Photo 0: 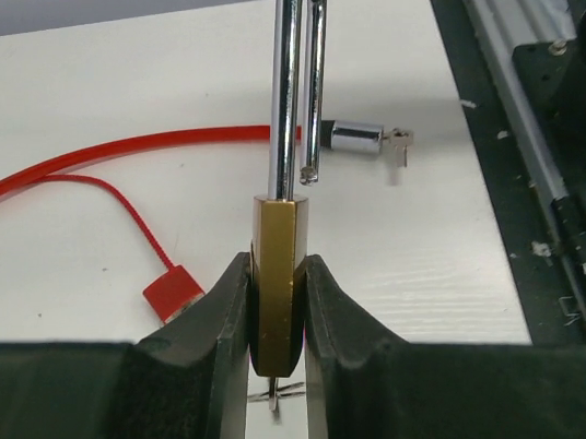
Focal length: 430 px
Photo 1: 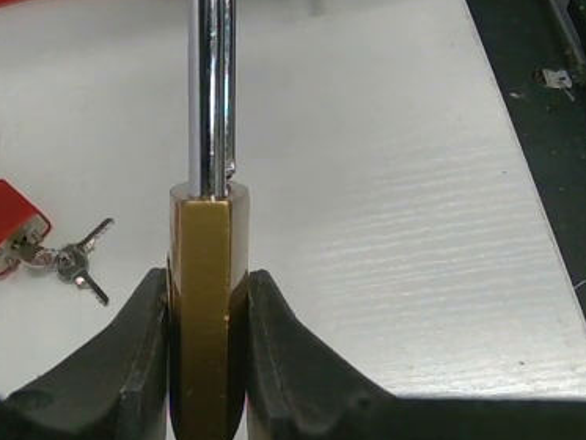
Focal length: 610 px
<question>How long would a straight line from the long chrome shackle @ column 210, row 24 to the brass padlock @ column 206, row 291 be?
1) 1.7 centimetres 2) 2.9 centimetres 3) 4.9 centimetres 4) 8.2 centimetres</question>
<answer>3</answer>
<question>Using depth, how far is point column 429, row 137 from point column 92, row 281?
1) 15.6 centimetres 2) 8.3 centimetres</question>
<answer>1</answer>
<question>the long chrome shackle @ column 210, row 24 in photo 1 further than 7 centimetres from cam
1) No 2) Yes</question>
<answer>2</answer>
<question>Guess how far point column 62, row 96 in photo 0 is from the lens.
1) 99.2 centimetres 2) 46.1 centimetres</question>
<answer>2</answer>
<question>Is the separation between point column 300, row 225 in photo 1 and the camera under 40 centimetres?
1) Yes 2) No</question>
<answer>1</answer>
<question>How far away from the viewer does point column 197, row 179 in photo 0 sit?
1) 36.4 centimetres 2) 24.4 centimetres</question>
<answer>1</answer>
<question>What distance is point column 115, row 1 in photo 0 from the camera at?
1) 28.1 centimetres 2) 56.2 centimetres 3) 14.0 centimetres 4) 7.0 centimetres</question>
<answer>2</answer>
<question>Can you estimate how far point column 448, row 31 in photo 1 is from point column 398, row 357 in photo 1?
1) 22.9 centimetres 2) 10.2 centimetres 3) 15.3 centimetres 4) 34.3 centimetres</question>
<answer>3</answer>
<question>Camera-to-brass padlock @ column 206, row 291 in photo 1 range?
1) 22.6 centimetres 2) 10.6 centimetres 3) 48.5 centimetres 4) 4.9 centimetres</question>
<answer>2</answer>
